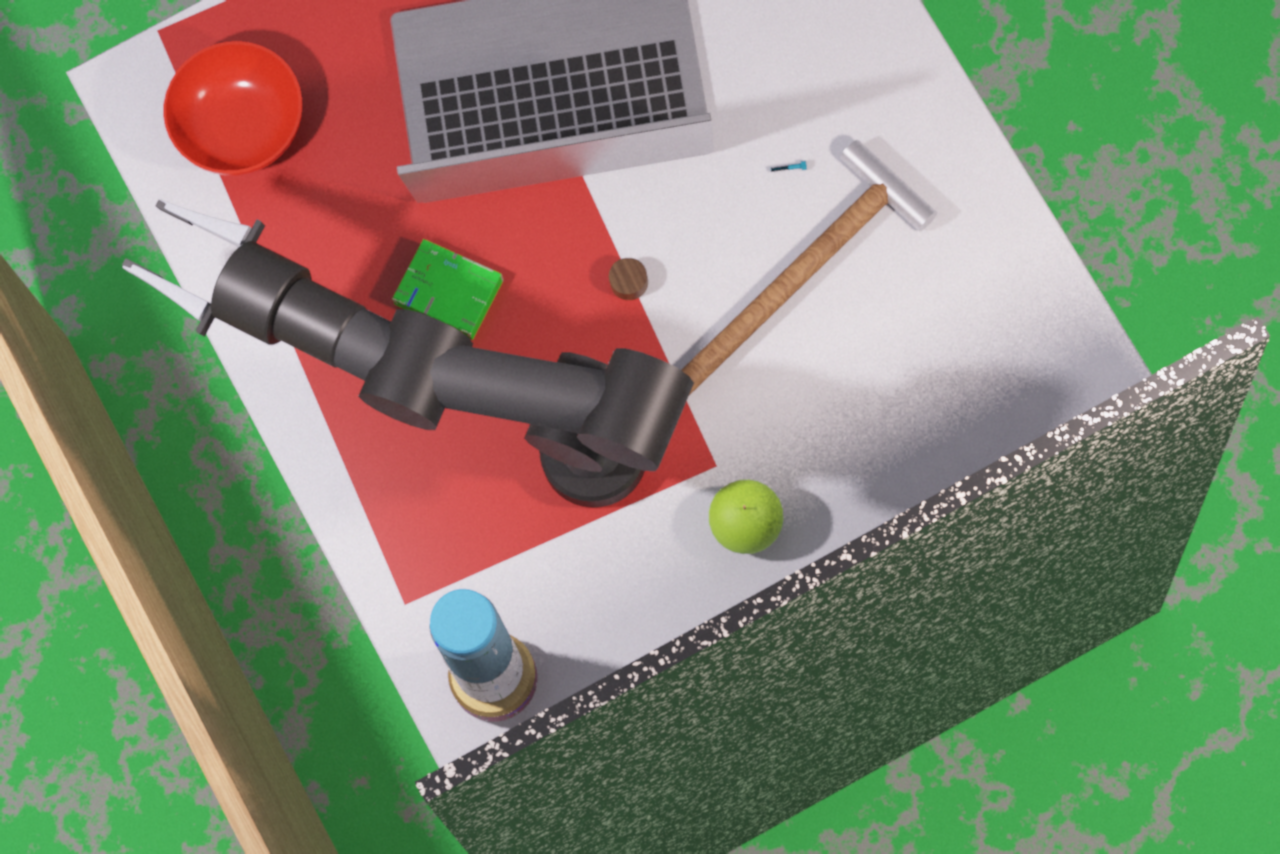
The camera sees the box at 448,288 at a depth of 3.43 m.
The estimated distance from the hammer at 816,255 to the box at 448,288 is 0.37 m.
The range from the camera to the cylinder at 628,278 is 3.42 m.
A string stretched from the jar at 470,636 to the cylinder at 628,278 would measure 0.51 m.
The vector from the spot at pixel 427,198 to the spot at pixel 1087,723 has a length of 1.09 m.
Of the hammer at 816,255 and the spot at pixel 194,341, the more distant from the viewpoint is the spot at pixel 194,341.
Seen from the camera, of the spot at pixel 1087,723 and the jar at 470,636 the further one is the spot at pixel 1087,723.
